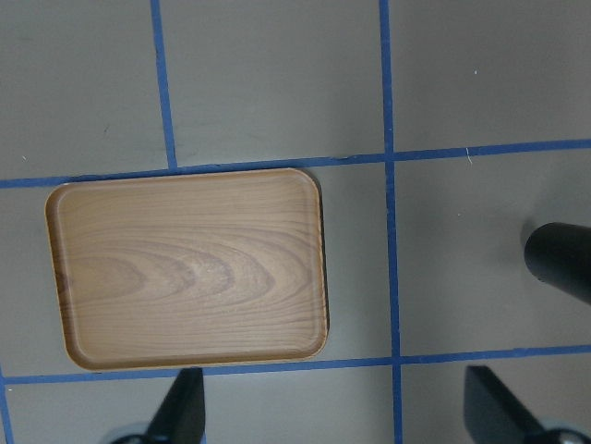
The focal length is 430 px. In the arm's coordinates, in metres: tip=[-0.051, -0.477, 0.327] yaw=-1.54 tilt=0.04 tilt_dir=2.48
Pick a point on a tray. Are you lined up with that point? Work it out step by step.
Tray: pixel (183, 270)
Spot straight below the gripper: (316, 234)
Offset right in the picture ≈ -0.155 m
Offset up in the picture ≈ -0.042 m
Picture right, in the arm's axes = (cos(yaw), sin(yaw)) = (cos(-1.54), sin(-1.54)) = (0.031, -1.000)
Picture up, in the arm's axes = (-sin(yaw), cos(yaw)) = (1.000, 0.031)
Move = offset right × picture right + offset up × picture up = -0.155 × (0.031, -1.000) + (-0.042) × (1.000, 0.031) = (-0.047, 0.154) m
Goal = tip + move = (-0.051, -0.477) + (-0.047, 0.154) = (-0.098, -0.323) m
Distance to move = √((-0.047)² + 0.154²) = 0.161 m
Lined up (within 0.02 m)? 0.161 ≥ 0.02, so no
